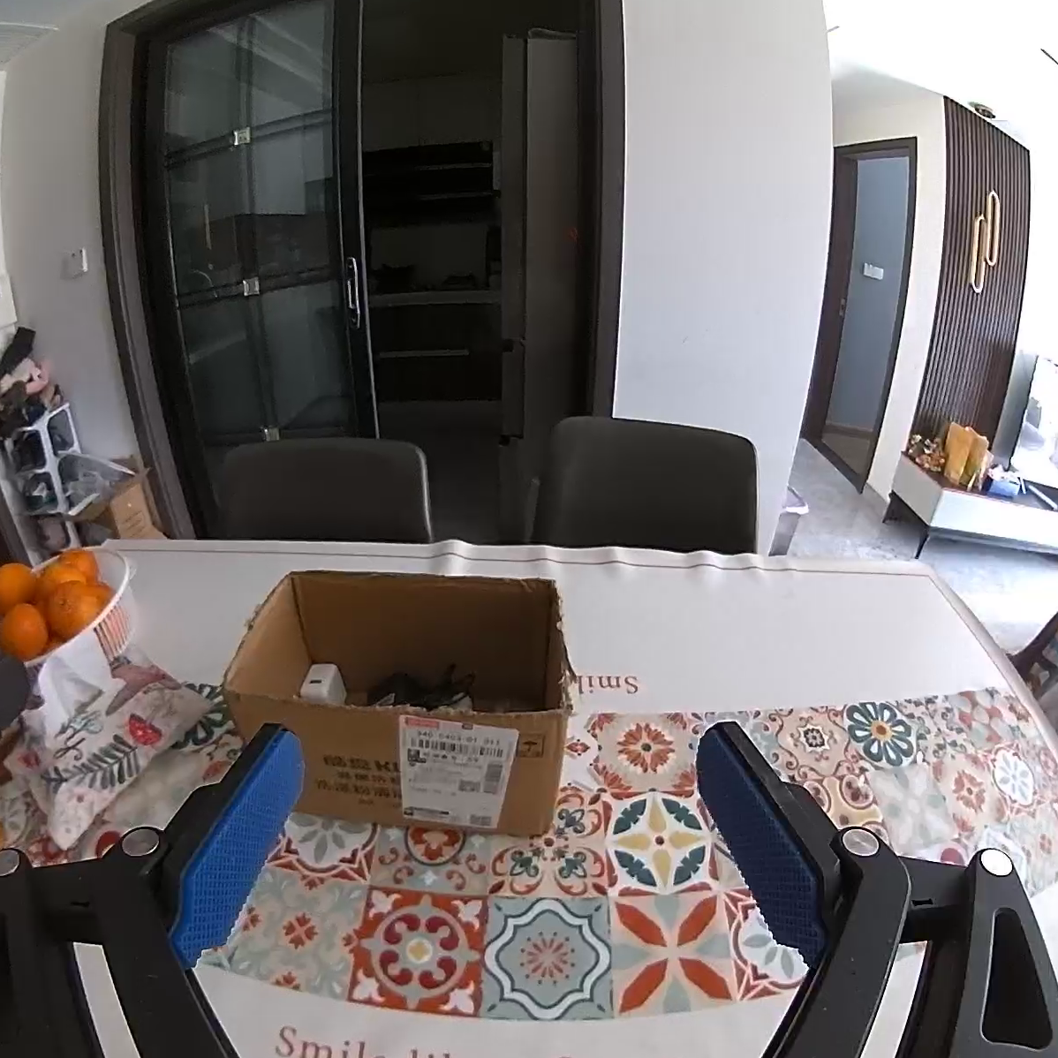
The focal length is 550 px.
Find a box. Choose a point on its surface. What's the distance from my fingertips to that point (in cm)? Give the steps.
Where the fingertips would meet: pixel (502, 730), depth: about 12.9 cm
Box: pixel (483, 771), depth: about 35.5 cm
Ahead = object depth - fingertip depth = 35.5 - 12.9 = 22.6 cm
Right of the fingertips: about -1.1 cm
Down from the fingertips: about 9.3 cm
Distance = sqrt(ahead^2 + right^2 + down^2) = sqrt(22.6^2 + (-1.1)^2 + 9.3^2) = 24.5 cm
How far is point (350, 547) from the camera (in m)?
0.774
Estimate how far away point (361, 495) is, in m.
0.806
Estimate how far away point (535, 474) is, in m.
1.862
